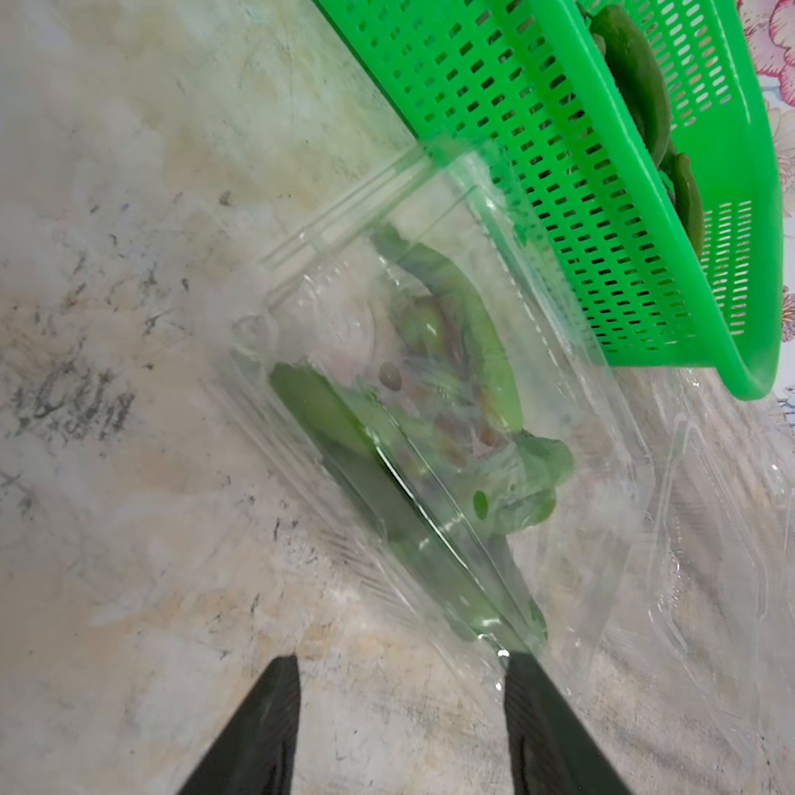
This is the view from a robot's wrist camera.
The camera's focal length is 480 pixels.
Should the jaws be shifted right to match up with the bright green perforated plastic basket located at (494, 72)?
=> Yes.
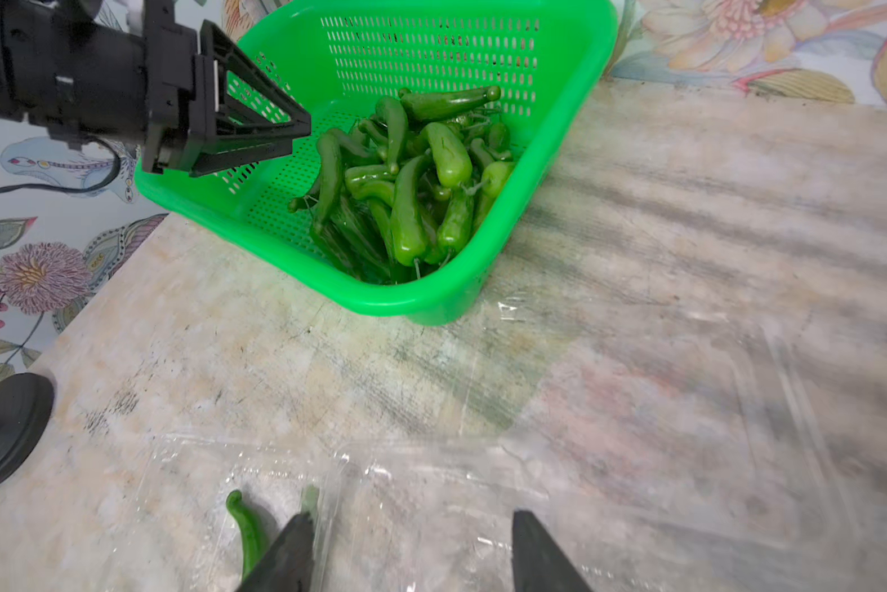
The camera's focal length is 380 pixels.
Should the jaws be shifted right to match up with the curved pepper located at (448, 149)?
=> Yes.
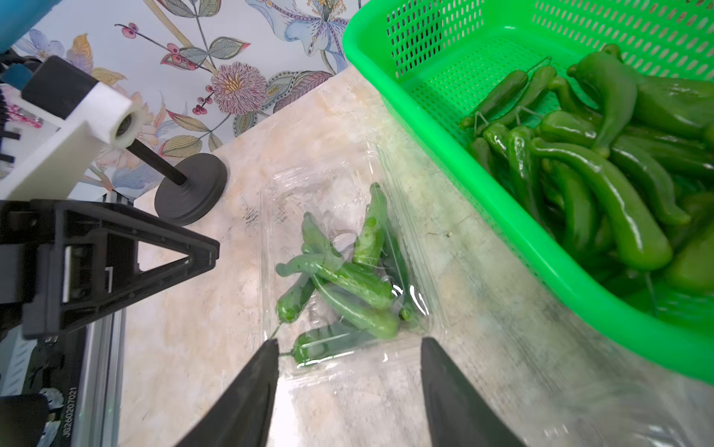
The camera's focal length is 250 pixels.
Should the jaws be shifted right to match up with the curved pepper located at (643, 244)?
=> Yes.
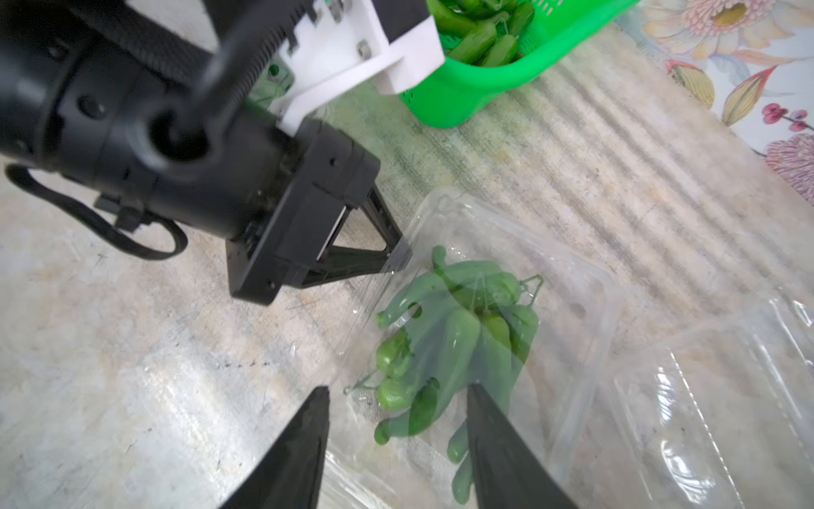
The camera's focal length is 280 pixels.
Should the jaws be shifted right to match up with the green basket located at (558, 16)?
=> Yes.
